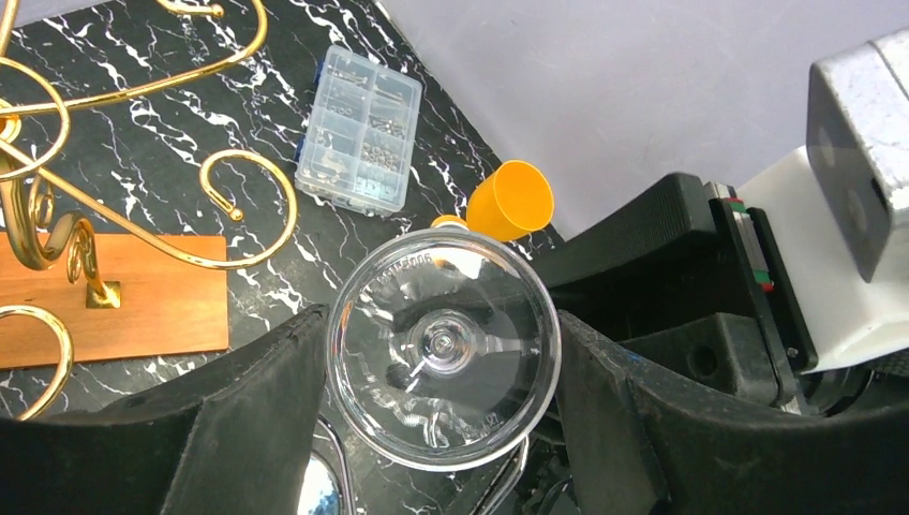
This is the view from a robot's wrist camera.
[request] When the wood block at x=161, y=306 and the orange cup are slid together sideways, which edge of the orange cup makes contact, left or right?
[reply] left
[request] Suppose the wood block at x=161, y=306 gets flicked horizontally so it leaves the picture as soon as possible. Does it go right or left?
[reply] left
